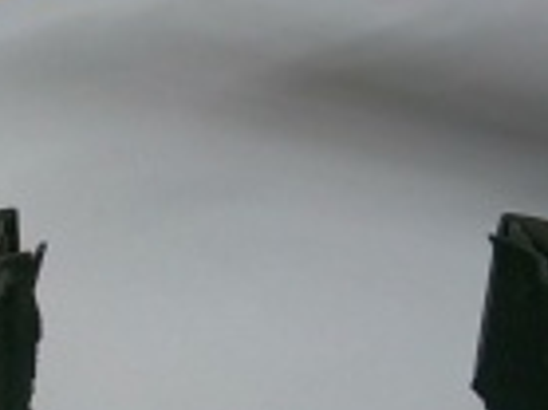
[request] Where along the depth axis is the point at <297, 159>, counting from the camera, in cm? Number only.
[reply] 36
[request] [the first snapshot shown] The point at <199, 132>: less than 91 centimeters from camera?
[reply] yes
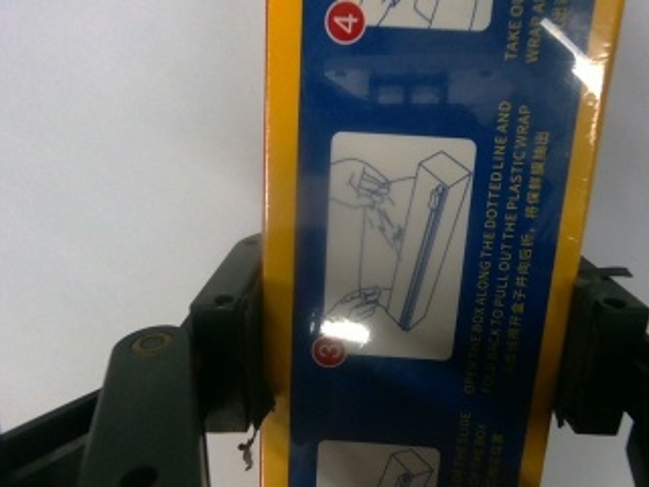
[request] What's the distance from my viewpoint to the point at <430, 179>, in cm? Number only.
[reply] 7
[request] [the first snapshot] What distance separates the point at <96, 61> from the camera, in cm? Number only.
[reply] 43
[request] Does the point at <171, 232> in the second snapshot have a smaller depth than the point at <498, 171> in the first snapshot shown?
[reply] yes
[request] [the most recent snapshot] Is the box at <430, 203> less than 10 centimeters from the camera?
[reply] yes
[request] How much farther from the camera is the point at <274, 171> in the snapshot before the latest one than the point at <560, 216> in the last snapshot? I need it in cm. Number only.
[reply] 28
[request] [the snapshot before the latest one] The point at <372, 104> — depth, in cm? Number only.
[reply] 40
